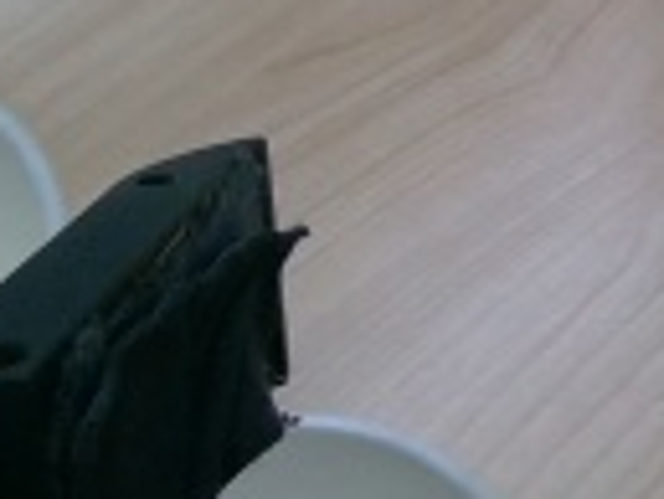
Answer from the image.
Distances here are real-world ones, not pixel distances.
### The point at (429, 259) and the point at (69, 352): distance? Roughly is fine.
around 189 mm

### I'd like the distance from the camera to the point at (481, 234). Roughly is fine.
around 261 mm

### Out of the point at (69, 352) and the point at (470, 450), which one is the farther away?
the point at (470, 450)

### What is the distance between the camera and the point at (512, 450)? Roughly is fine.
around 236 mm

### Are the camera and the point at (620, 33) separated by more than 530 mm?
no

